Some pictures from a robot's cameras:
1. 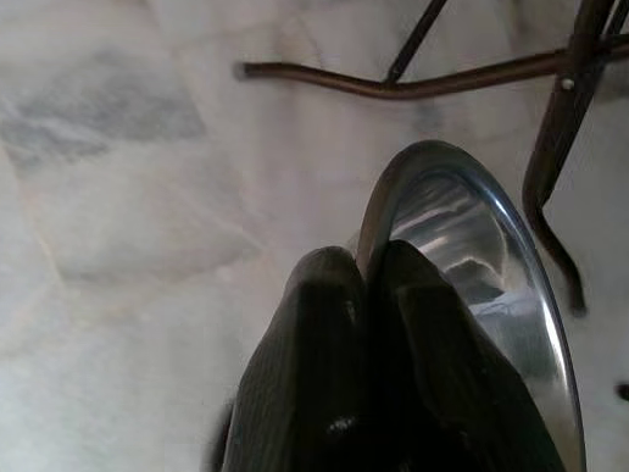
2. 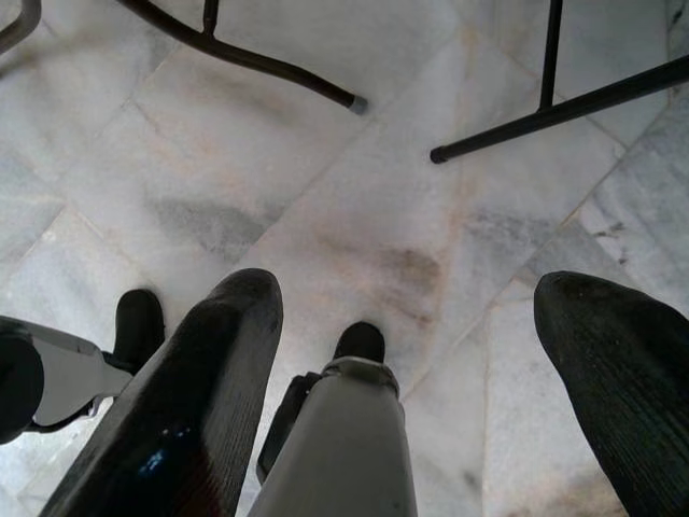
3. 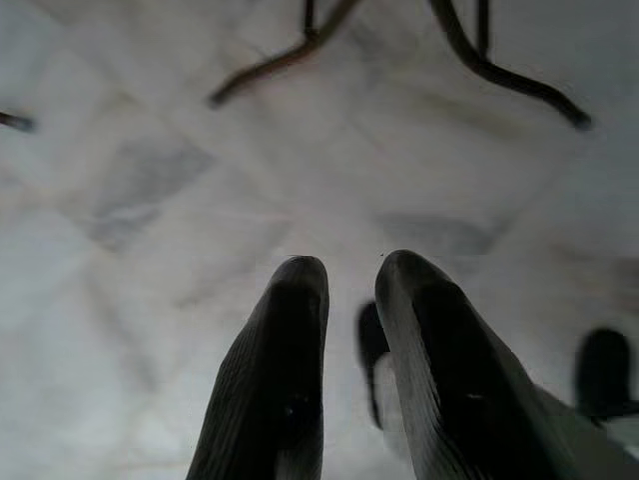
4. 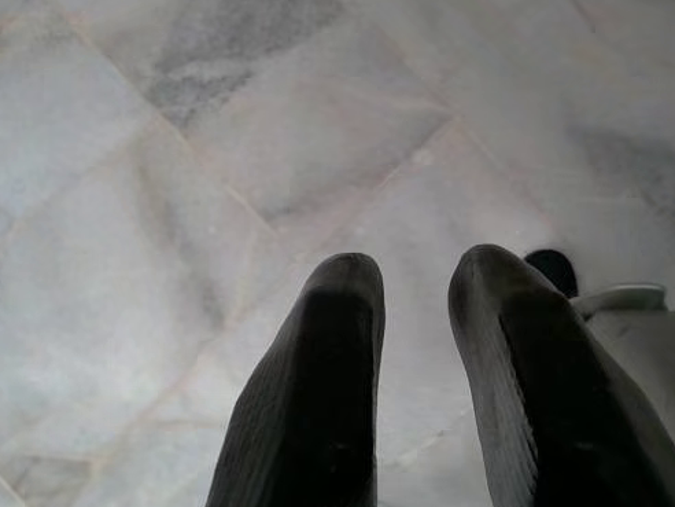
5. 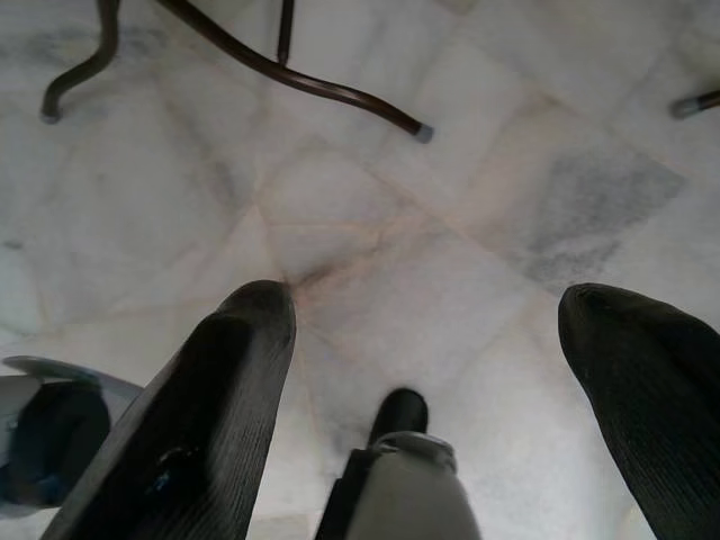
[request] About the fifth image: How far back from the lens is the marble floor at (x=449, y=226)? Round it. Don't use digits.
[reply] sixty-seven centimetres
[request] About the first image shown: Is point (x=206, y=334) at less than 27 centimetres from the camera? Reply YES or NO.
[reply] NO
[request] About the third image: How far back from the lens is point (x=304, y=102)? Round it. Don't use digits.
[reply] seventy-six centimetres
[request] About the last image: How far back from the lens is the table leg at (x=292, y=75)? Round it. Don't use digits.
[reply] fifty-nine centimetres
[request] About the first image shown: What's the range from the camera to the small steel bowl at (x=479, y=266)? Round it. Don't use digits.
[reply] seventeen centimetres
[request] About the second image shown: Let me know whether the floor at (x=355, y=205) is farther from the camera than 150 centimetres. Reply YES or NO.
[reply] NO
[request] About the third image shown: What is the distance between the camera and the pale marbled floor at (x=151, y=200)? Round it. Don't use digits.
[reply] seventy-six centimetres
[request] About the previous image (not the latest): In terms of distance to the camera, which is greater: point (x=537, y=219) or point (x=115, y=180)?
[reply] point (x=115, y=180)
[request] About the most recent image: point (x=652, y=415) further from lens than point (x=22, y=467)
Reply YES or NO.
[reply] NO
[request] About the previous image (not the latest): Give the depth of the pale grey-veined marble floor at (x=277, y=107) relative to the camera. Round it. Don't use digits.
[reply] sixty-eight centimetres
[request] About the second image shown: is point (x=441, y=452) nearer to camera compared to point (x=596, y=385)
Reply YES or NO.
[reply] NO
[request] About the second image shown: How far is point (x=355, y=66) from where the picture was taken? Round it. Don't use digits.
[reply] sixty-eight centimetres
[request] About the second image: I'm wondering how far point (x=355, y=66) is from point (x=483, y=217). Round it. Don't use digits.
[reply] thirty-one centimetres
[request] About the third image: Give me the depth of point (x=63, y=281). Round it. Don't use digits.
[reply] seventy-five centimetres
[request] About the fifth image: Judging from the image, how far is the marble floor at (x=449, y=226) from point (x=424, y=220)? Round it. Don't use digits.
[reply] four centimetres
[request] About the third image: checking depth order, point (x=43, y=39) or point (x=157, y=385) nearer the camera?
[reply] point (x=157, y=385)
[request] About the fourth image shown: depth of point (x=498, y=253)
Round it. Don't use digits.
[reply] nine centimetres
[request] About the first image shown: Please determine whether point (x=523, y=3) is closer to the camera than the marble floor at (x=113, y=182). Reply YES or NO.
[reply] NO
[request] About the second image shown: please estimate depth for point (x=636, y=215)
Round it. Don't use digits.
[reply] sixty-four centimetres
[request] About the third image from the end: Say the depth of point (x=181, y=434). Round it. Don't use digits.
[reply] sixty-five centimetres
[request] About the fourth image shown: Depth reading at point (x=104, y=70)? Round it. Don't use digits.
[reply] seventy-two centimetres
